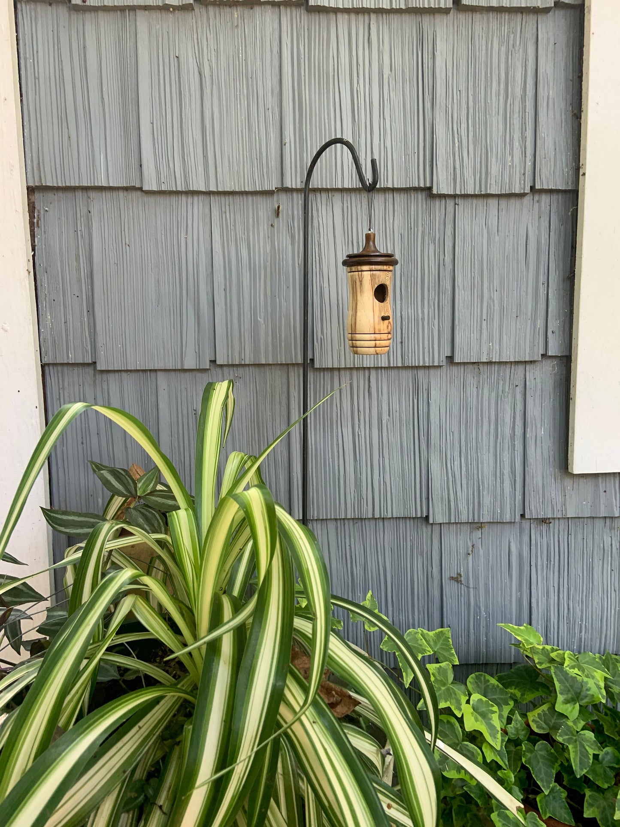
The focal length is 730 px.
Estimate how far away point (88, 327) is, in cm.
94.1
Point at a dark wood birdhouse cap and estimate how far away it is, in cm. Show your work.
Location: (370, 255)
Opposite edges: (346, 256), (396, 258)
Size in the image = sqrt((396 - 346)^2 + (258 - 256)^2) = 50 px
Real size: about 5.5 cm
Depth = focal length * real size / size in the image = 730 * 5.5 / 50 = 80.3 cm
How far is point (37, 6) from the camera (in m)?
0.883
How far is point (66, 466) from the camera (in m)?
0.962
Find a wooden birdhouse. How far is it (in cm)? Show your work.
Location: (370, 299)
Opposite edges: (369, 355), (370, 232)
Size in the image = sqrt((370 - 369)^2 + (355 - 232)^2) = 123 px
Real size: about 13.8 cm
Depth = focal length * real size / size in the image = 730 * 13.8 / 123 = 81.9 cm
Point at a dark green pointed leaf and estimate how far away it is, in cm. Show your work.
Location: (72, 522)
Opposite edges: (43, 515), (101, 522)
Size in the image = sqrt((101 - 43)^2 + (522 - 515)^2) = 58 px
Real size: about 6.0 cm
Depth = focal length * real size / size in the image = 730 * 6.0 / 58 = 75.5 cm
